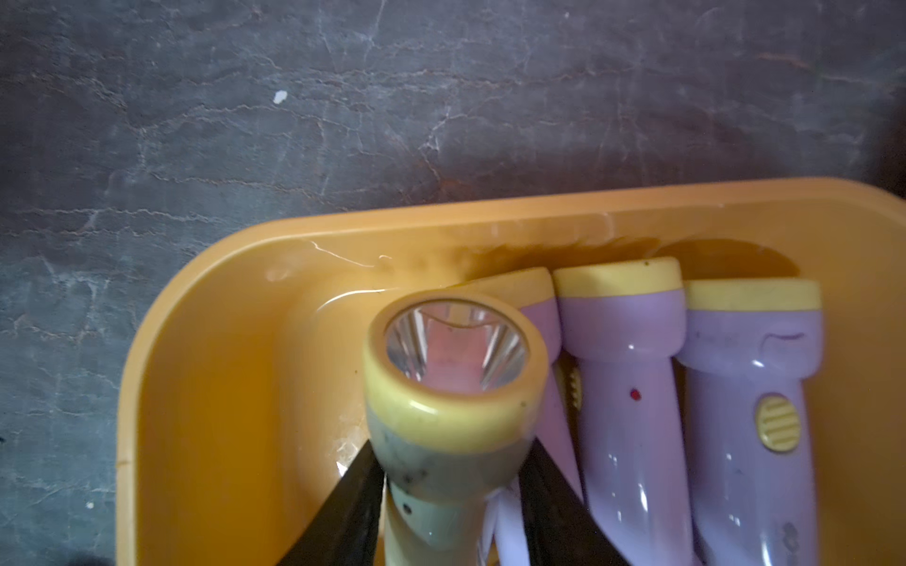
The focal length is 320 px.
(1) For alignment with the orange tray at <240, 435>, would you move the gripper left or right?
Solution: Pretty sure it's left.
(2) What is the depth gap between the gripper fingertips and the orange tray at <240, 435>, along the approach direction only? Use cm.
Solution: Around 1.5 cm forward.
